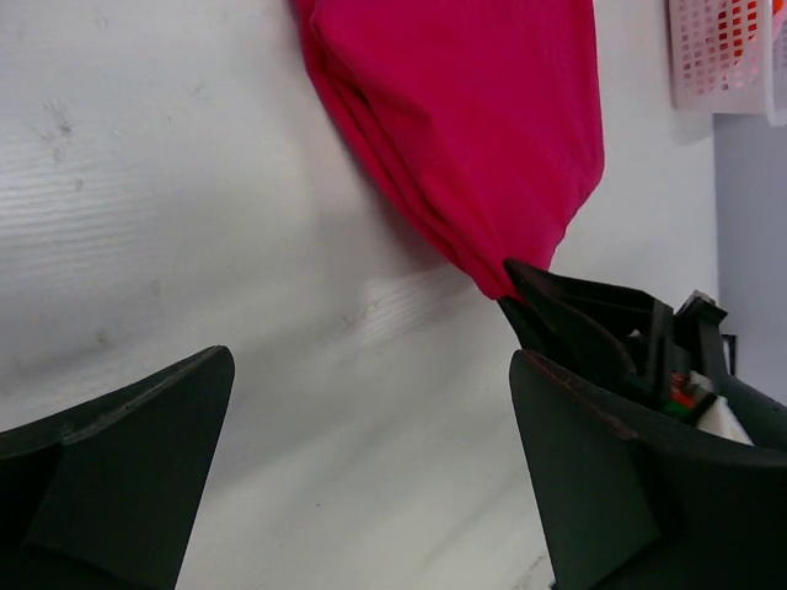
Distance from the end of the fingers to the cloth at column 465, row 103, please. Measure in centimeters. Estimated at 20.8 cm.
